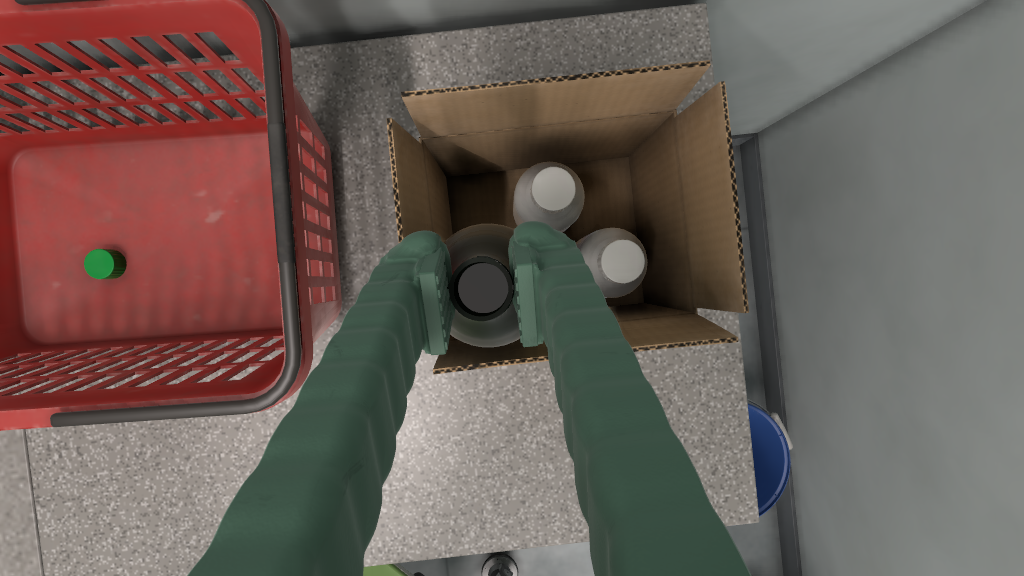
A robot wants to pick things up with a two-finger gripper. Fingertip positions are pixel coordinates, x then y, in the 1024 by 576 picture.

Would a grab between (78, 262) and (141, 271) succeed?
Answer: Yes

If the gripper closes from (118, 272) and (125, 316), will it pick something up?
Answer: No

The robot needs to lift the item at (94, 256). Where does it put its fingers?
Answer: [[110, 239], [110, 288]]

